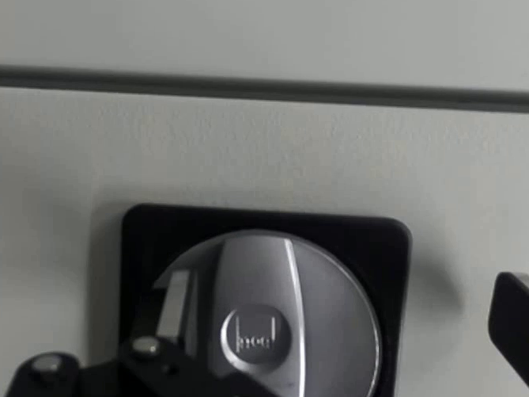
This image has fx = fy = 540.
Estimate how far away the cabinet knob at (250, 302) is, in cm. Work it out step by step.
True span ~ 7.0 cm
Edges: (168, 266), (380, 359)
Apparent span = sqrt((380 - 168)**2 + (359 - 266)**2) = 232 px
Distance from the camera = focal length * true span / apparent span = 540 * 7.0 / 232 = 16.3 cm
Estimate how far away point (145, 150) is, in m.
0.165
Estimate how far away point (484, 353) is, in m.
0.169
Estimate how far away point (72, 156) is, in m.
0.166
